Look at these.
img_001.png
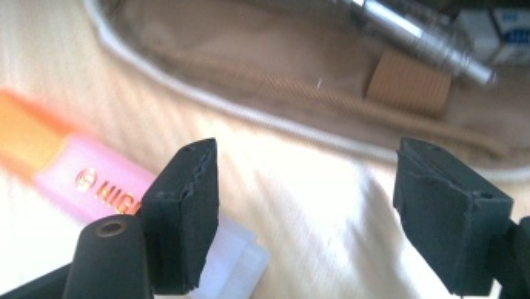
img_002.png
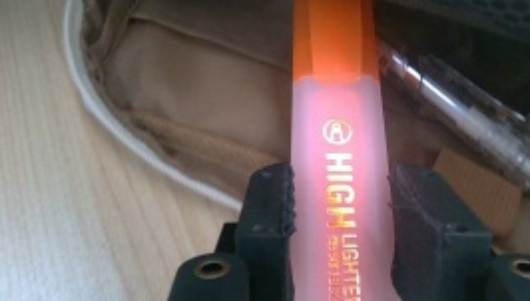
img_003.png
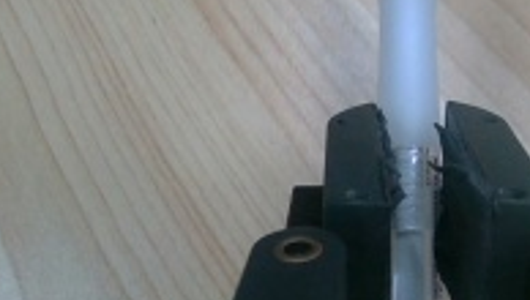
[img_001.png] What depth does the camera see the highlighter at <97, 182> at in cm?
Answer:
12.4 cm.
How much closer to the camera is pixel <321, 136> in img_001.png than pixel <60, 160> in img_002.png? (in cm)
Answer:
2.5 cm.
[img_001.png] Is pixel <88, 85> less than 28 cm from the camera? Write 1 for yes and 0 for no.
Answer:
1
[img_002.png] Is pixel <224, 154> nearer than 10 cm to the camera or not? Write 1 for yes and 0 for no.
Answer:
0
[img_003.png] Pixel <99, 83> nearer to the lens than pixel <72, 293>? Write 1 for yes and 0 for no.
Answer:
0
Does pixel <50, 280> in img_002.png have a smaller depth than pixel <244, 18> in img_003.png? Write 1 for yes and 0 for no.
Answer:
1
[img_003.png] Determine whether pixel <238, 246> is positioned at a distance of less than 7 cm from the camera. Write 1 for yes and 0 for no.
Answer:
0
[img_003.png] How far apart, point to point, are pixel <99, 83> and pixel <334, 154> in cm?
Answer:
9.2 cm.
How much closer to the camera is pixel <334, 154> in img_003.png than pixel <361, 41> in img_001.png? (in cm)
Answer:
5.0 cm.
